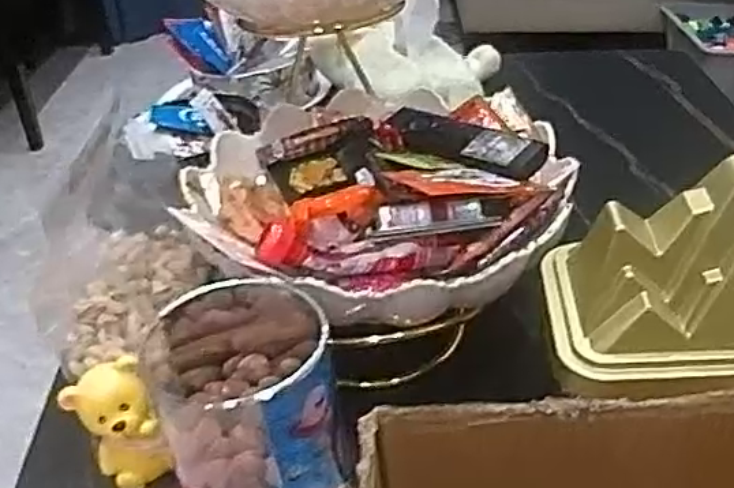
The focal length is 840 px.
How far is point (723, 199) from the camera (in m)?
0.413
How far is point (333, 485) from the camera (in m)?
0.451
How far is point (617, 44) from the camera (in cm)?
186.7
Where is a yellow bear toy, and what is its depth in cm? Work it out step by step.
Position in the image: (108, 397)
Opposite edges: (89, 369), (157, 478)
Apparent size = √((157 - 89)² + (478 - 369)²) = 128 px
Actual size ≈ 8.3 cm
Distance = focal length · actual size / apparent size = 840 · 8.3 / 128 = 54.5 cm
